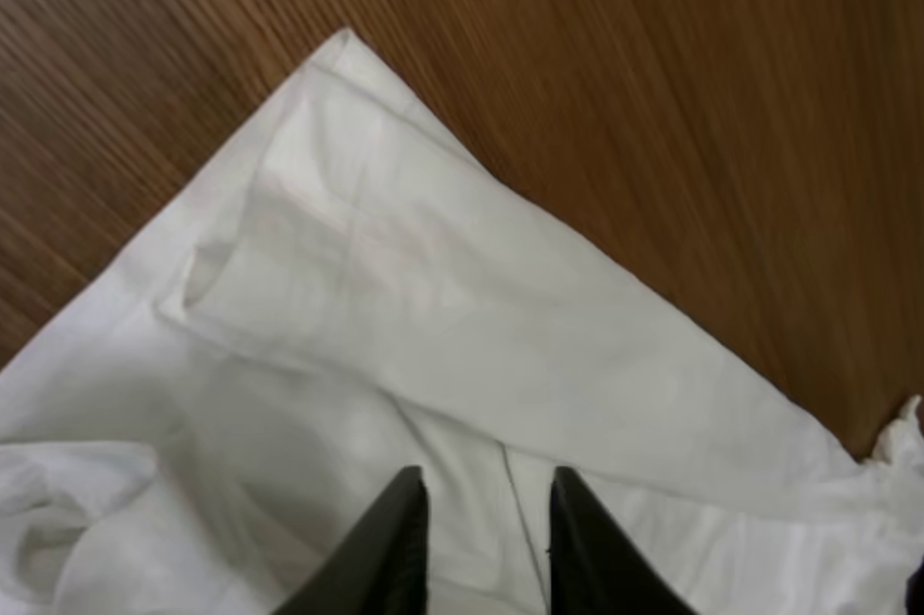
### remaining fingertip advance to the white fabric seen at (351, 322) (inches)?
3.0in.

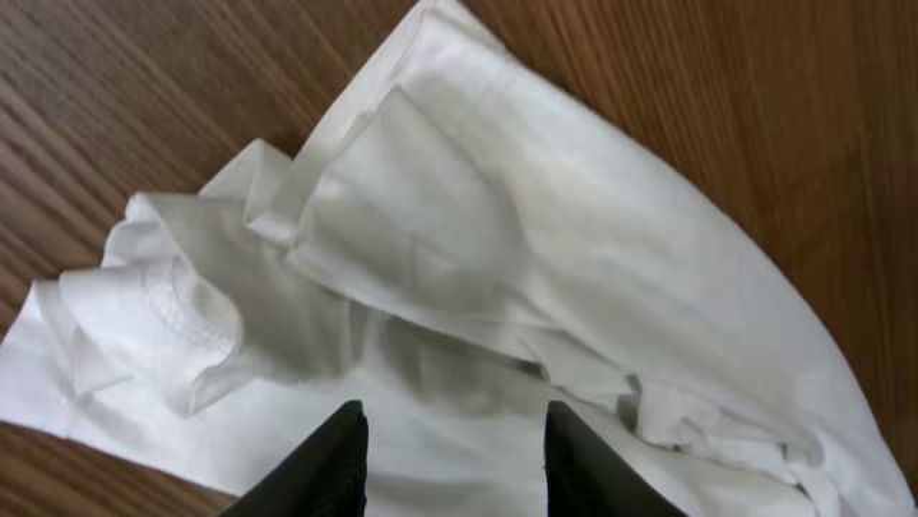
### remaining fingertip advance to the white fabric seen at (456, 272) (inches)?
1.8in.

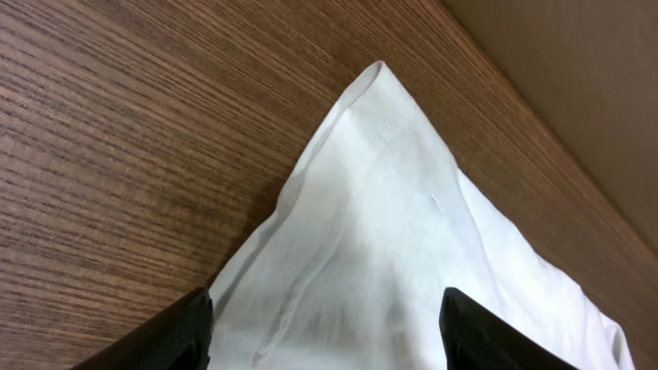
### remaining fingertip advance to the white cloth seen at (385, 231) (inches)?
2.4in.

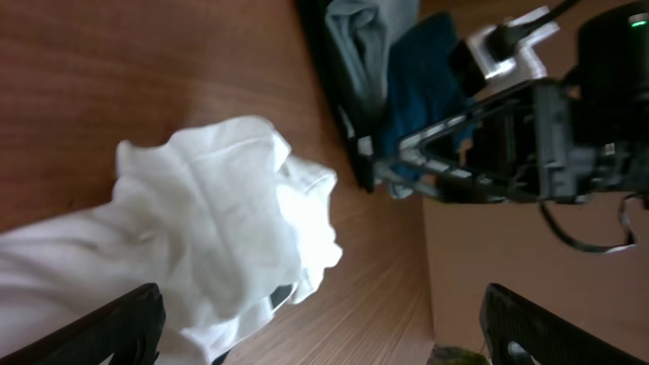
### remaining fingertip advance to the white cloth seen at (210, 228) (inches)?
3.6in.

